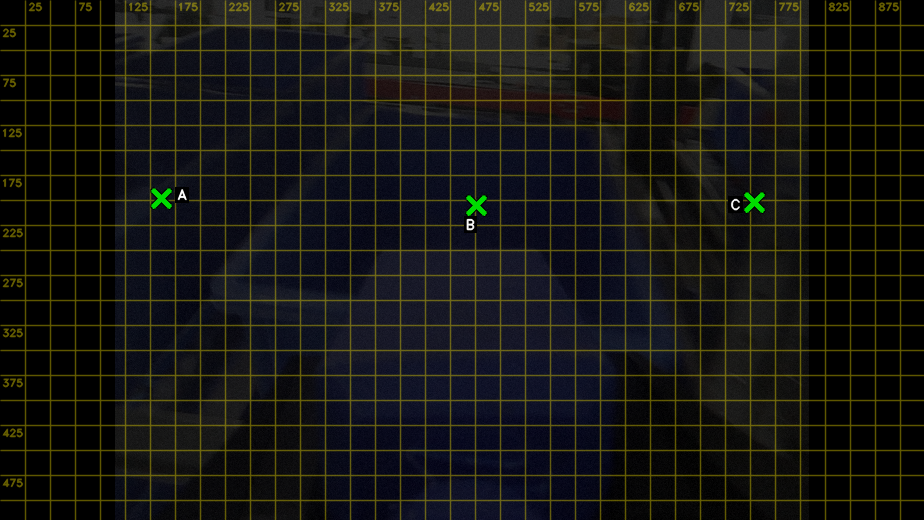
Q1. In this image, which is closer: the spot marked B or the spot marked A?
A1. the spot marked A

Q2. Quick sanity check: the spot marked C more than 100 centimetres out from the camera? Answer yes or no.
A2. no

